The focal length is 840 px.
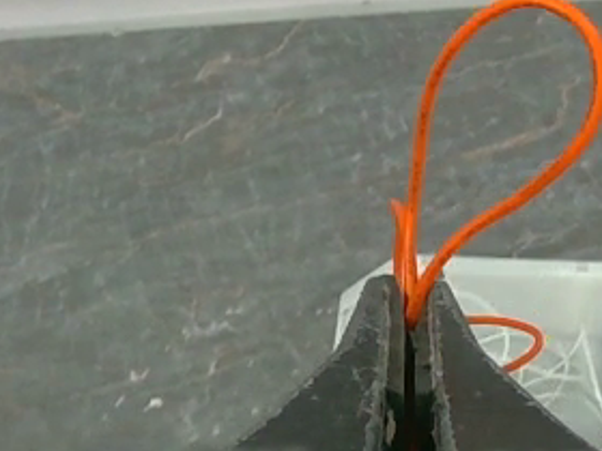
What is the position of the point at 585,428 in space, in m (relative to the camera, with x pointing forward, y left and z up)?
(0.483, -0.169, -0.121)

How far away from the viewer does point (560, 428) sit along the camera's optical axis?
0.081 meters

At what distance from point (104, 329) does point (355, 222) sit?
18.4cm

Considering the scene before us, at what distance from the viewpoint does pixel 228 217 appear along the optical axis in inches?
24.55

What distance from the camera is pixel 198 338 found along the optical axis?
0.571m

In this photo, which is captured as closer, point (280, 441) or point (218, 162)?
point (280, 441)

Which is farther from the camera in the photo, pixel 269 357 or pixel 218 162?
pixel 218 162

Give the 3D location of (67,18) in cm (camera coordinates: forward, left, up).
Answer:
(78.0, 20.5, 18.6)

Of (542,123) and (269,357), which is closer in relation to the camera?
(269,357)

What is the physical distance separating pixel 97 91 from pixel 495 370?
2.173 feet

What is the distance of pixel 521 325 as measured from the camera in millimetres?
509

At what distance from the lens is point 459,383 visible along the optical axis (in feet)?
0.316

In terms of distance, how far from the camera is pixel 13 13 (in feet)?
2.581

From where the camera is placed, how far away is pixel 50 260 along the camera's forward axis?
2.058 ft

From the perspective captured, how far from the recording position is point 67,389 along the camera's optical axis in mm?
566

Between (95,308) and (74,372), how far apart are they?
0.157 feet

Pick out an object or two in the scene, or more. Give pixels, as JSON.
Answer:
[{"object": "orange cable", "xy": [517, 91]}, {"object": "white cable", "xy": [572, 366]}]

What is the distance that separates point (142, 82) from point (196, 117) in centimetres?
6.6
